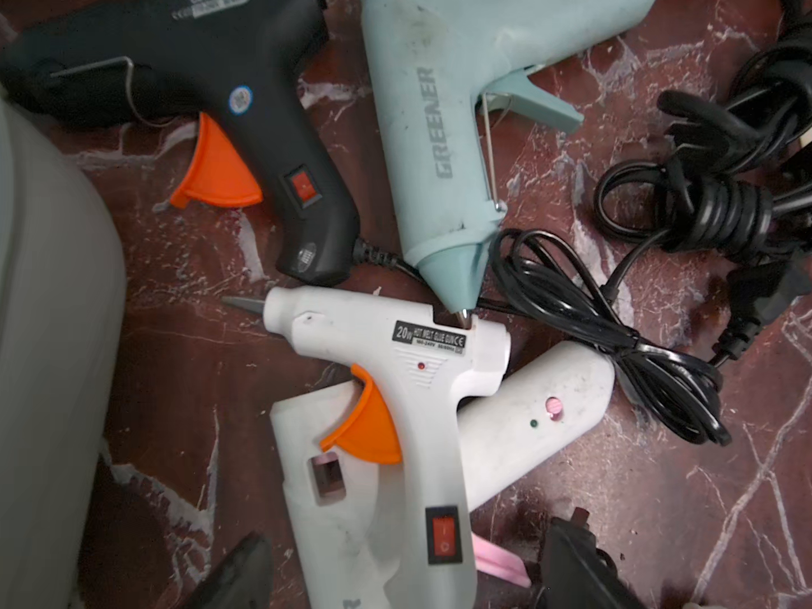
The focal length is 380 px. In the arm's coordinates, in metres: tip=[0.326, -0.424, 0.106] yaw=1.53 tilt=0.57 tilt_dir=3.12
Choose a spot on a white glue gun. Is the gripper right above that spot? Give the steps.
White glue gun: at (395, 349)
Spot straight below the gripper: (408, 505)
Offset right in the image ≈ -0.005 m
Offset up in the image ≈ 0.051 m
Image right, in the arm's axes = (cos(yaw), sin(yaw)) = (cos(1.53), sin(1.53)) = (0.041, 0.999)
Image up, in the arm's axes = (-sin(yaw), cos(yaw)) = (-0.999, 0.041)
Move = offset right × image right + offset up × image up = -0.005 × (0.041, 0.999) + 0.051 × (-0.999, 0.041) = (-0.051, -0.003) m
Target = tip + move = (0.326, -0.424) + (-0.051, -0.003) = (0.275, -0.427) m
Distance to move = √((-0.051)² + (-0.003)²) = 0.051 m
Lined up (within 0.02 m)? 0.051 ≥ 0.02, so no
